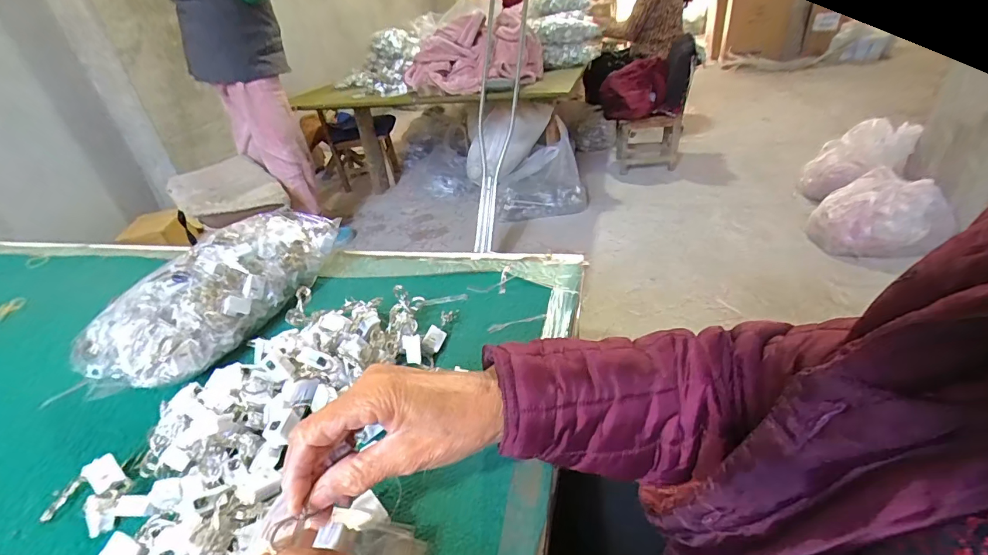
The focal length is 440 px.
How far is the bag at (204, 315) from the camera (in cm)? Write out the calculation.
Endpoints: (89, 390), (338, 222)
Real span: about 35.6 cm
Apparent span = sqrt((338 - 89)^2 + (390 - 222)^2) = 300 px
Distance = focal length * real span / apparent span = 440 * 35.6 / 300 = 52.2 cm
